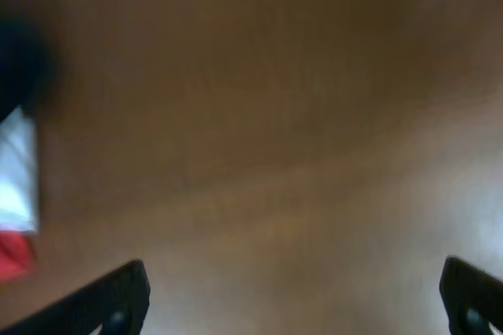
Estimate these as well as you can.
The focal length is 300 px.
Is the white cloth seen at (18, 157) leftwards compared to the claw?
yes
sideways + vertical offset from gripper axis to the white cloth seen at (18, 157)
left 0.279 m, down 0.050 m
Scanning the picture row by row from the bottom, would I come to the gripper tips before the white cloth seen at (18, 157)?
yes
